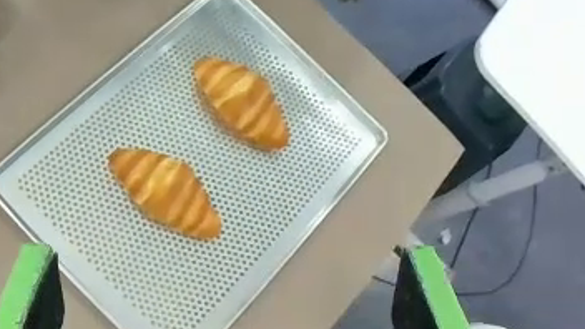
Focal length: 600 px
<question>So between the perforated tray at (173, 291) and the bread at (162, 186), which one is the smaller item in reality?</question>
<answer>The bread.</answer>
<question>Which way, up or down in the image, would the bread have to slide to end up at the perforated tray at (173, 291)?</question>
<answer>Down.</answer>
